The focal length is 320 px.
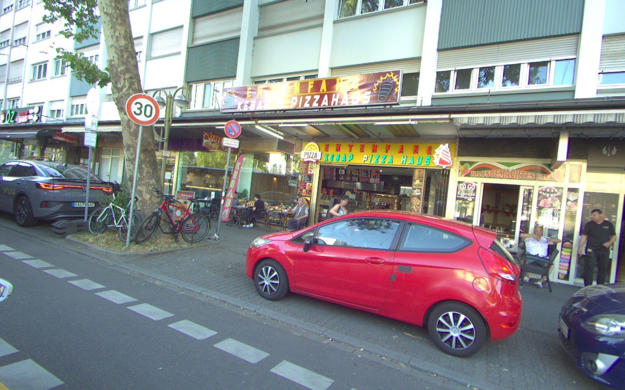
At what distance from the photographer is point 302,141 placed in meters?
11.4

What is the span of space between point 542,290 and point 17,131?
2593 cm

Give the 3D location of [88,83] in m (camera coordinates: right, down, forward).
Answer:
(-4.88, -2.52, 6.95)

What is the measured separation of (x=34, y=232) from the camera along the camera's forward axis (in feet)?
24.5

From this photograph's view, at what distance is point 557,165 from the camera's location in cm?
775

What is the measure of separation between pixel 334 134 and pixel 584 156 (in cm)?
649

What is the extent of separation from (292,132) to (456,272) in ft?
27.2

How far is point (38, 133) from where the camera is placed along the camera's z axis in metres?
17.7

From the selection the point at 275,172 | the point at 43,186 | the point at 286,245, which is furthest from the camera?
the point at 275,172

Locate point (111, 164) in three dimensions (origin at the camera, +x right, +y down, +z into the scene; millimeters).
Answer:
(-11282, -2112, 17878)

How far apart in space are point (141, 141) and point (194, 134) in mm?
7508

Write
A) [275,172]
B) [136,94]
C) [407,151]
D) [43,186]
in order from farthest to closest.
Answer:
1. [275,172]
2. [407,151]
3. [43,186]
4. [136,94]

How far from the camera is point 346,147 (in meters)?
10.5

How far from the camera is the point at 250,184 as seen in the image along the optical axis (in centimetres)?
1305

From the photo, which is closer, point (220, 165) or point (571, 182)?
point (571, 182)

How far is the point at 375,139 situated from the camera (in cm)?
1009

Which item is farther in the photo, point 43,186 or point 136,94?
point 43,186

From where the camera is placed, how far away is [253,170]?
13.0 metres

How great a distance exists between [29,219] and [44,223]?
0.99 meters

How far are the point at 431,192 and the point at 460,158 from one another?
4.03 meters

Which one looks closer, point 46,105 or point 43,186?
point 43,186

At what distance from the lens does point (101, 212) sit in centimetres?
728

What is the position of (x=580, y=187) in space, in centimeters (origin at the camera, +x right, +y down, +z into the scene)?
(626, -38, 754)
